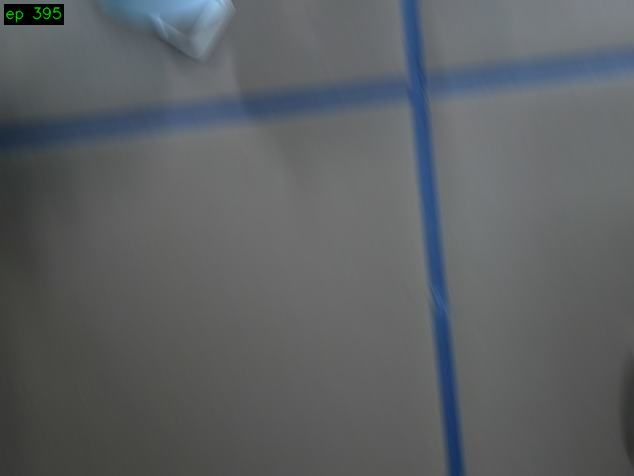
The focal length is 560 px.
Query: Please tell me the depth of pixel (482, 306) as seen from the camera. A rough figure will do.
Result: Approximately 14 inches
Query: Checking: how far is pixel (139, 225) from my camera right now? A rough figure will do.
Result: Approximately 14 inches
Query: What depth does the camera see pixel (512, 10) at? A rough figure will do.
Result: Approximately 13 inches
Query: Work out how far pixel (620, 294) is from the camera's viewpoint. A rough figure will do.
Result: Approximately 14 inches
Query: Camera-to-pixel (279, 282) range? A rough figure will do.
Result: Approximately 14 inches
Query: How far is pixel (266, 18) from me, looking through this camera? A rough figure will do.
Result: Approximately 14 inches
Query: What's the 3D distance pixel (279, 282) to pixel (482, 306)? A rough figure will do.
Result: Approximately 5 inches
